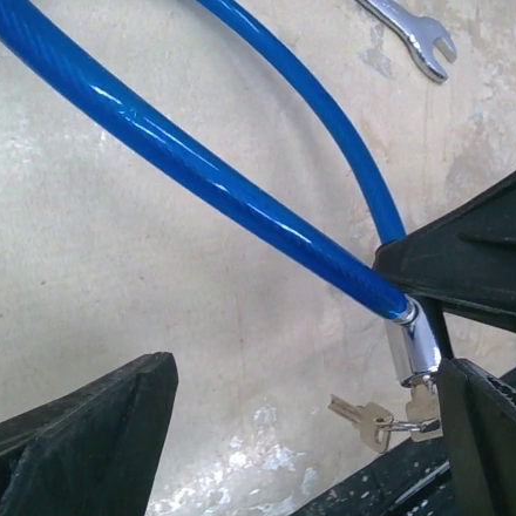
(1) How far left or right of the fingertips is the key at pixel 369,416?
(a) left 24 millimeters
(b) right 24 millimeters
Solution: (b)
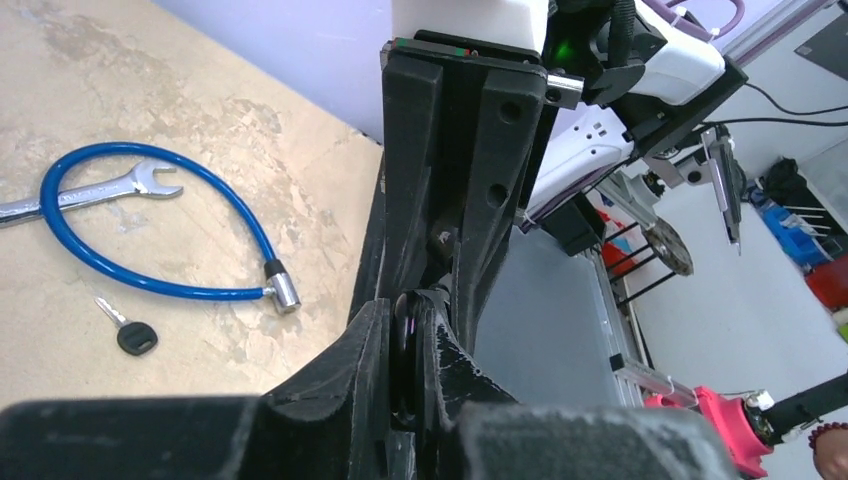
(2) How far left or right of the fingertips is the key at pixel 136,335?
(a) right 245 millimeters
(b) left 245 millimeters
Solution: (b)
